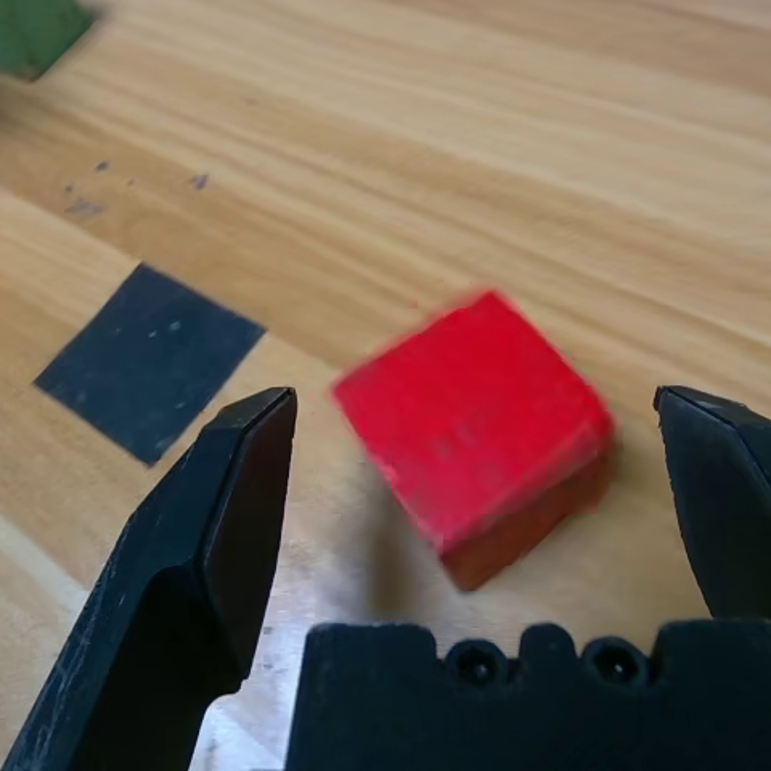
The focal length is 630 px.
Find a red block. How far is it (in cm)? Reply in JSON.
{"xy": [487, 434], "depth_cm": 11.3}
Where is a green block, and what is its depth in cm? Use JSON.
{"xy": [16, 39], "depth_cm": 24.4}
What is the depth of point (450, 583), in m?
0.139
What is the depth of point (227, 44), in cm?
24.6
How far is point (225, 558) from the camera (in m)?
0.085
